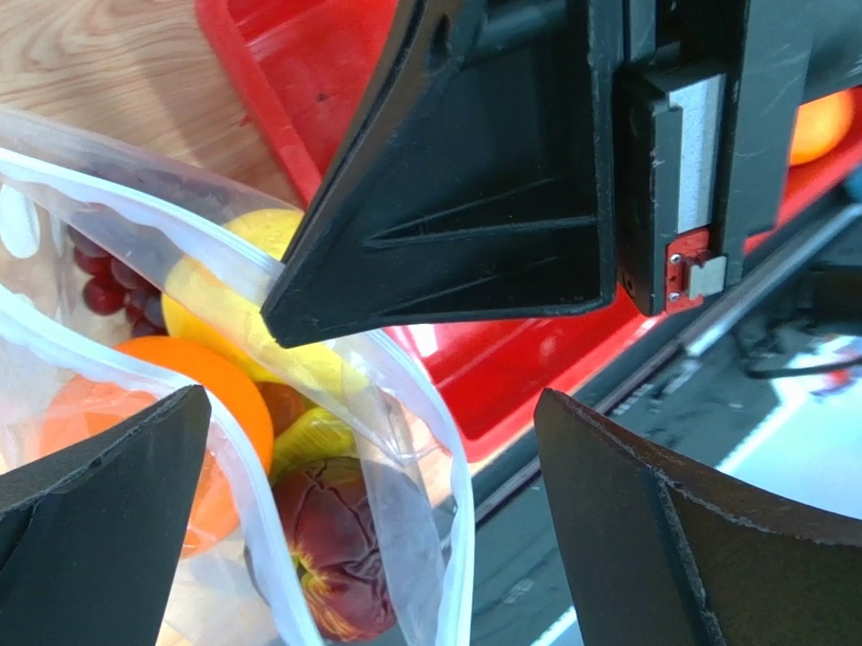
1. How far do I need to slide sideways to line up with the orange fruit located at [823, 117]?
30.1 centimetres to the right
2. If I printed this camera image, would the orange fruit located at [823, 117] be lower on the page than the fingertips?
no
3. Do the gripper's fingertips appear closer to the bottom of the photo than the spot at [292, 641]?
no
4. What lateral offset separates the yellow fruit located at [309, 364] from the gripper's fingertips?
2.1 centimetres to the left
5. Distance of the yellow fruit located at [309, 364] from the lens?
18.7 centimetres
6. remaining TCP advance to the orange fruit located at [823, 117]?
28.0 centimetres
